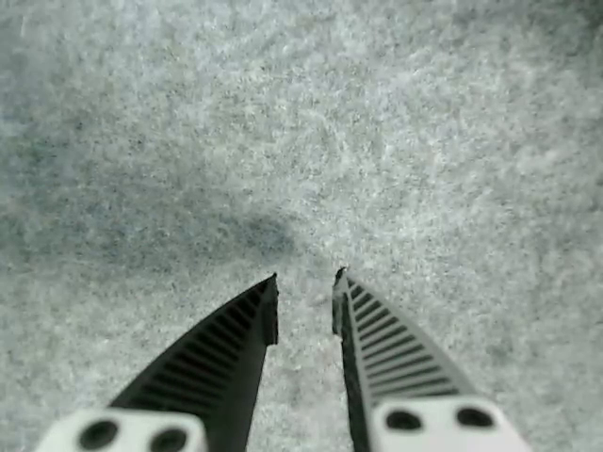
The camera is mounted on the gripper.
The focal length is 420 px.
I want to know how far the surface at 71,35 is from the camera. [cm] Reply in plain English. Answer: 13.5 cm or so.
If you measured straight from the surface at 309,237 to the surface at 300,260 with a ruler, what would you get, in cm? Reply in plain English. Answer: 0.9 cm or so.
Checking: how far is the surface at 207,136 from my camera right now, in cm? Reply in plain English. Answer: 13.8 cm.
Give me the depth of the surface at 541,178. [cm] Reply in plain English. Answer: I'd estimate 13.4 cm.
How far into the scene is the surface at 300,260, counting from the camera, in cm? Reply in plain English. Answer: Its depth is about 14.6 cm.
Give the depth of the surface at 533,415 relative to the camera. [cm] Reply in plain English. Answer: It's about 15.3 cm away.
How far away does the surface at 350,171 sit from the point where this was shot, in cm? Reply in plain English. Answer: The camera is 13.8 cm from the surface at 350,171.
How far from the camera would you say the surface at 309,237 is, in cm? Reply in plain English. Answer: Looks like 14.4 cm.
